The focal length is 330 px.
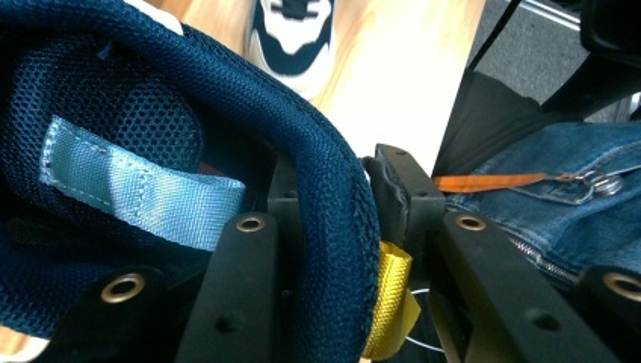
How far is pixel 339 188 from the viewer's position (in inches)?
3.16

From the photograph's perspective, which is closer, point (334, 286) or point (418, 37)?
point (334, 286)

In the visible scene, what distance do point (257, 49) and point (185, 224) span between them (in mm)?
249

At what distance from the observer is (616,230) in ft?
0.804

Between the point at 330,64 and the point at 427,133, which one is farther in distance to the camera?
the point at 427,133

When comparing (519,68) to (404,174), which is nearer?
(404,174)

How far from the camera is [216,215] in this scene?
0.100m

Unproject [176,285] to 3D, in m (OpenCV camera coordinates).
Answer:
(-0.029, 0.021, 0.066)

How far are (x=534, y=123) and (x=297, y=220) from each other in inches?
16.79

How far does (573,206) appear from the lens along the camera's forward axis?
10.70 inches

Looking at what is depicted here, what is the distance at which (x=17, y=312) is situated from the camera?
78 mm

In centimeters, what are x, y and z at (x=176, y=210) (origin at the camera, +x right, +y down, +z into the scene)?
(-4.3, 0.9, 9.8)

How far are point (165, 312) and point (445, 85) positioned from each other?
1.211 ft

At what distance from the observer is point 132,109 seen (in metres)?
0.096

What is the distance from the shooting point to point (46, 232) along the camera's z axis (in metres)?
0.097

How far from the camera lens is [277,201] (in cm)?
8.4

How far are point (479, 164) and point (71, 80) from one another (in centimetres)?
41.0
